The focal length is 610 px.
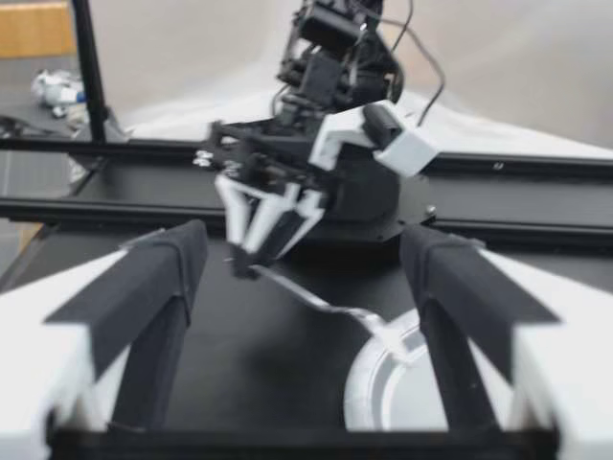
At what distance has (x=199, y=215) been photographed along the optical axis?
66.3 cm

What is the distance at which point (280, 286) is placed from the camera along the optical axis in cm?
58.1

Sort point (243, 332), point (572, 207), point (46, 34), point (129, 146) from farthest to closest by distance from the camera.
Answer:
point (46, 34), point (129, 146), point (572, 207), point (243, 332)

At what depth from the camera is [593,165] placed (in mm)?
789

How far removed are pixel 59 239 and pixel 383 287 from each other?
1.125ft

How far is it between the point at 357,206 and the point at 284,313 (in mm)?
150

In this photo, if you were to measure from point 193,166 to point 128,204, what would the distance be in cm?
14.5

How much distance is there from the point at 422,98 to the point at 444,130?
0.247 feet

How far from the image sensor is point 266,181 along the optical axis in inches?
17.65

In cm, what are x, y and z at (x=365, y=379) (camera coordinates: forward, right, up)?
(46.1, 4.7, -10.7)

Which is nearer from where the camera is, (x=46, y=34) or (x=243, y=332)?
(x=243, y=332)

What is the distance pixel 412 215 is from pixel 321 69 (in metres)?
0.220

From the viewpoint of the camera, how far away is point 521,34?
2.769 ft

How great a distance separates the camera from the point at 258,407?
0.450 m

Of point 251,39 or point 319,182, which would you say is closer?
point 319,182

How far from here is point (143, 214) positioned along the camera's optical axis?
26.25 inches

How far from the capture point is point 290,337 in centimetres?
51.7

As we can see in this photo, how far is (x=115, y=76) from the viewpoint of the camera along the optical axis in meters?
0.806

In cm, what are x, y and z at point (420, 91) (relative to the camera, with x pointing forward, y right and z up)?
(95.4, 18.2, 23.1)

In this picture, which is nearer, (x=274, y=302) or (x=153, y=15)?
(x=274, y=302)

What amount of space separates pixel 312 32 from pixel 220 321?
0.254 metres

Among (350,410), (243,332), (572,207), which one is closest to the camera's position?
(350,410)

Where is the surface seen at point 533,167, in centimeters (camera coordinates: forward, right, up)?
(79.9, 30.1, 9.4)
